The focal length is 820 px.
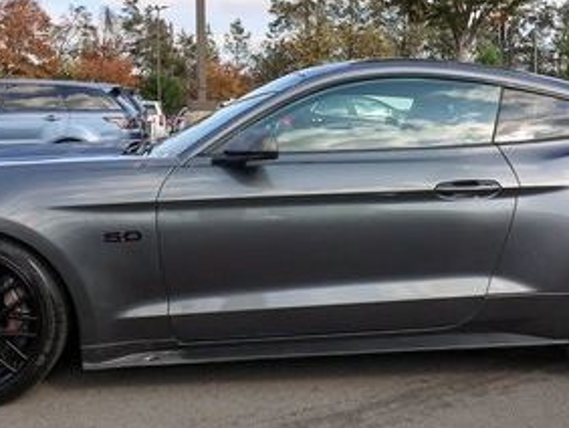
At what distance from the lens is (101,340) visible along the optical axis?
3.45 m

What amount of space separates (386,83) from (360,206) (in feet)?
1.97

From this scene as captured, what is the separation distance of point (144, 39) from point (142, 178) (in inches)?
2975

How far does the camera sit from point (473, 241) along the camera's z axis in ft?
11.5

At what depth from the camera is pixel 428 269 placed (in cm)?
350

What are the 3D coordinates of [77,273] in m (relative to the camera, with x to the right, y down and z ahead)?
(-0.85, 0.24, 3.40)

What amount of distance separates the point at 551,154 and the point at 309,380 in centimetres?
149

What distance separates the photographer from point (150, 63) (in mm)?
73354

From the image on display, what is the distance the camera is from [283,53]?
139ft

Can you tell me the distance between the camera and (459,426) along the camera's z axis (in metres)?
3.27

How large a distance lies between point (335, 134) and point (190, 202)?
705 mm

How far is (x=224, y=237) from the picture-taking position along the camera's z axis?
340cm

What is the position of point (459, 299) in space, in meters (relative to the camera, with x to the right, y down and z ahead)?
(0.75, 0.36, 3.53)

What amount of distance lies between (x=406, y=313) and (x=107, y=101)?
9.02 metres

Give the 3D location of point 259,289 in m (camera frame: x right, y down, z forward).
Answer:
(-0.10, 0.31, 3.45)

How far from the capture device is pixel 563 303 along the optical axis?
359 centimetres

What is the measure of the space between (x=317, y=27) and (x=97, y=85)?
2904cm

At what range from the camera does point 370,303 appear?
3.48 m
